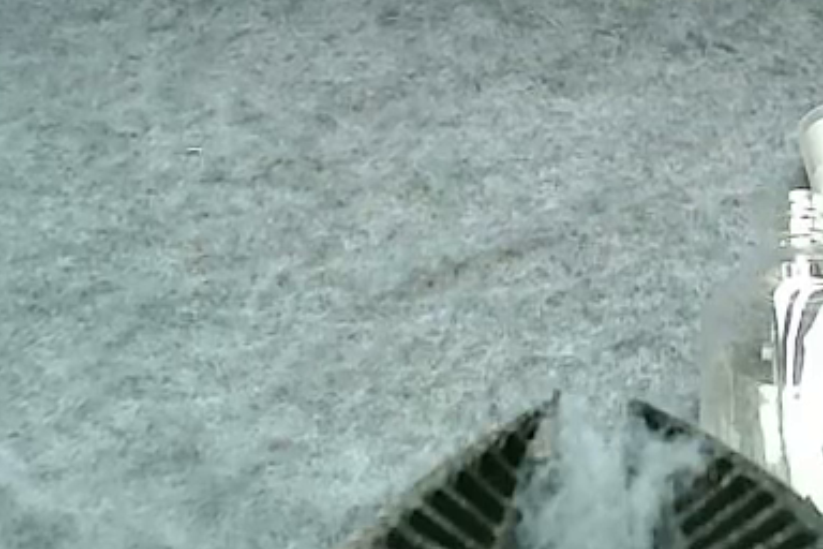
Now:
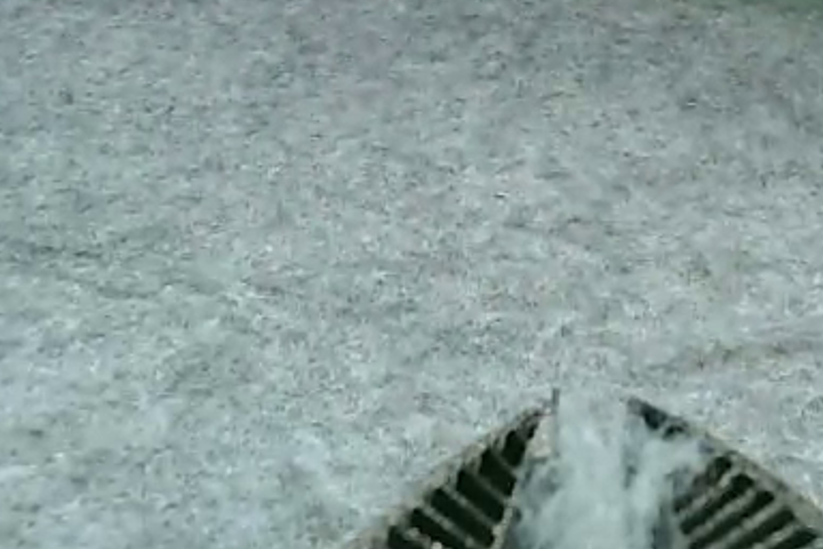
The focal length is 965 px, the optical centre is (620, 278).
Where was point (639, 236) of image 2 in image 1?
[351, 166]
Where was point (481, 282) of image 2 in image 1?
[182, 246]
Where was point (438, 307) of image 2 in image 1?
[132, 285]
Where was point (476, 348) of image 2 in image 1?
[187, 316]
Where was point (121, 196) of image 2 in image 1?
out of view
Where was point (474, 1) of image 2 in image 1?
out of view
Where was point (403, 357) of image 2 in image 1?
[98, 345]
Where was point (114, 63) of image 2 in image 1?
out of view
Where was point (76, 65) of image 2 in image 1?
out of view
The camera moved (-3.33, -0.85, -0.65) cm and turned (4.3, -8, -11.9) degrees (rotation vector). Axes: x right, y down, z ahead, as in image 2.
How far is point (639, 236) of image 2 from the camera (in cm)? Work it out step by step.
Same point in image 1: (351, 166)
Lens distortion: small
With the camera's turn undone = (351, 166) rotated by (-4.3, 8, 11.9) degrees = (512, 203)
Disparity in x = 512 − 639 = -127 px
Pixels from centre = 512 − 620 = -108 px
Depth = (focal length × move right − pixels from centre × move ahead) ÷ disparity = (965 × (-3.33) − (-108) × (-0.65)) ÷ (-127) = (-3213.45 − 70.2) ÷ (-127) = -3283.65 ÷ (-127) = 25.9 cm
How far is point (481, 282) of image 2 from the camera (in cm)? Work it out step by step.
Same point in image 1: (182, 246)
Lens distortion: small
With the camera's turn undone = (182, 246) rotated by (-4.3, 8, 11.9) degrees = (344, 246)
Disparity in x = 344 − 481 = -137 px
Pixels from centre = 344 − 620 = -276 px
Depth = (focal length × move right − pixels from centre × move ahead) ÷ disparity = (965 × (-3.33) − (-276) × (-0.65)) ÷ (-137) = (-3213.45 − 179.4) ÷ (-137) = -3392.85 ÷ (-137) = 24.8 cm
